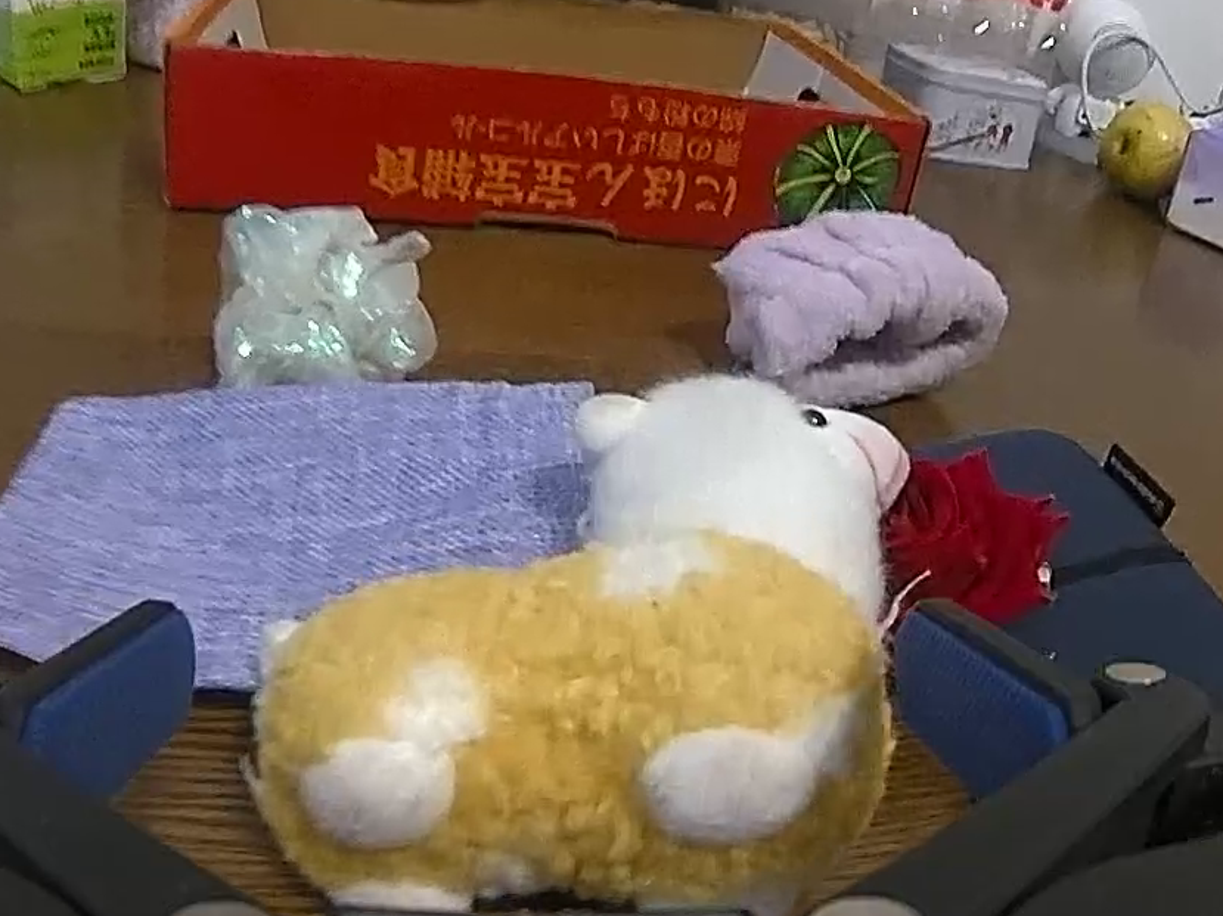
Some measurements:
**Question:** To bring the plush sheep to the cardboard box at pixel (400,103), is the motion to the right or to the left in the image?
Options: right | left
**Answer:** left

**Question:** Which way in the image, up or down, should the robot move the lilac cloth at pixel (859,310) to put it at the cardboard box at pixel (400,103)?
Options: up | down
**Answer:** up

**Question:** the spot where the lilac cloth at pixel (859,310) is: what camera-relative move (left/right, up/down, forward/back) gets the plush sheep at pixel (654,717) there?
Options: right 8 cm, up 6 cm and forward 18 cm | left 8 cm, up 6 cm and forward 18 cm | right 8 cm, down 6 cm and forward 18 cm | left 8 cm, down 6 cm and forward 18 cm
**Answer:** right 8 cm, up 6 cm and forward 18 cm

